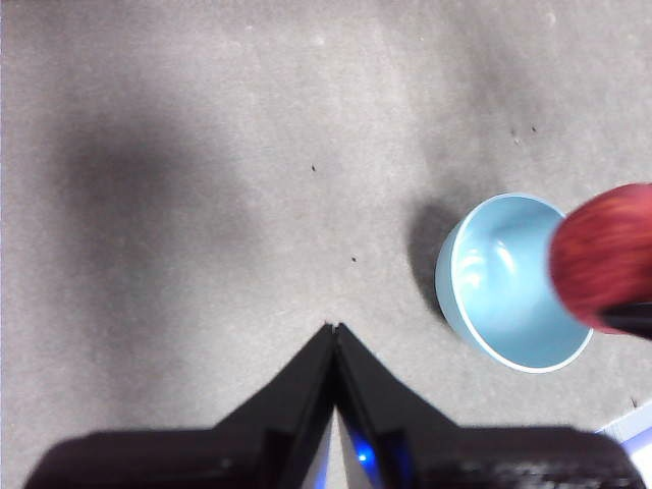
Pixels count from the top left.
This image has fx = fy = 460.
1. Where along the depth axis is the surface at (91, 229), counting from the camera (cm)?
28 cm
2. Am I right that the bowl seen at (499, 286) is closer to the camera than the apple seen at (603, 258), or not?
Nope
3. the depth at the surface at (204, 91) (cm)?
32 cm
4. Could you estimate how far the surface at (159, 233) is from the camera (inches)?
12 in
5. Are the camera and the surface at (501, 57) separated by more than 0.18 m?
Yep
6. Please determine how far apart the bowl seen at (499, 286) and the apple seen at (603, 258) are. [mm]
161 mm
